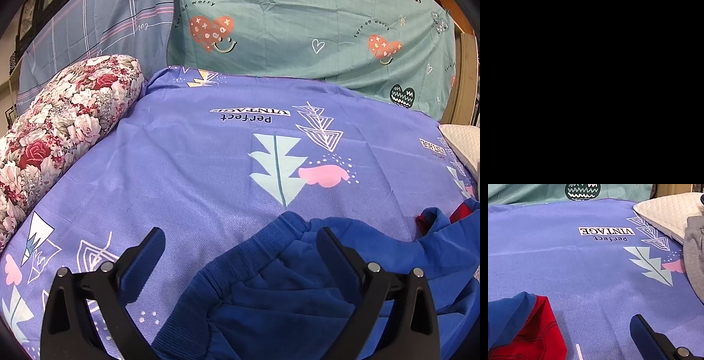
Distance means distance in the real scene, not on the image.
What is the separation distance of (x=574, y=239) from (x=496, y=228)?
0.224 metres

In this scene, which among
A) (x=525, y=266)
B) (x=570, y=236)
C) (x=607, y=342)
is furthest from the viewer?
(x=570, y=236)

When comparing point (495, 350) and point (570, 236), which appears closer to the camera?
point (495, 350)

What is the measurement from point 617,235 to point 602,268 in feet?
0.553

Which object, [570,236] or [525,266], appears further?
[570,236]

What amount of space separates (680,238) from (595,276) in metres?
0.281

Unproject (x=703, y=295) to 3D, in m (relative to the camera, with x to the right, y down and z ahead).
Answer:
(0.224, 0.047, 0.295)

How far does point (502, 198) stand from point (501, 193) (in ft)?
0.057

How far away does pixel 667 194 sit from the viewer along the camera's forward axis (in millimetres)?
795

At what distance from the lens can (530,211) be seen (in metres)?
0.481

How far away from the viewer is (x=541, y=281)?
0.282 meters

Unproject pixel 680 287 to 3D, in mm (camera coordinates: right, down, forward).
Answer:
(178, 32, 320)

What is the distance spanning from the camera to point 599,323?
0.226 meters

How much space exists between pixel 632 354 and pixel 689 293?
196 mm

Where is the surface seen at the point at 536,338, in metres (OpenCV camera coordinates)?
(-0.061, 0.074, 0.166)

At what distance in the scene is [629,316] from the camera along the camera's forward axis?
0.242m

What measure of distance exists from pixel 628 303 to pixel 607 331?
0.225 feet

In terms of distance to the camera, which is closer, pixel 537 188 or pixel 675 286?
pixel 675 286

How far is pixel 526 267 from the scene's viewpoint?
30.7 cm

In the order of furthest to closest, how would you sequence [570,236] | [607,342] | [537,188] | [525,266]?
1. [537,188]
2. [570,236]
3. [525,266]
4. [607,342]

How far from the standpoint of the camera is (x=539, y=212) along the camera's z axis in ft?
1.584

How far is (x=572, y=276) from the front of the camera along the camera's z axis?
0.307 m

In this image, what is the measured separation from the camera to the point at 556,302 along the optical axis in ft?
0.811
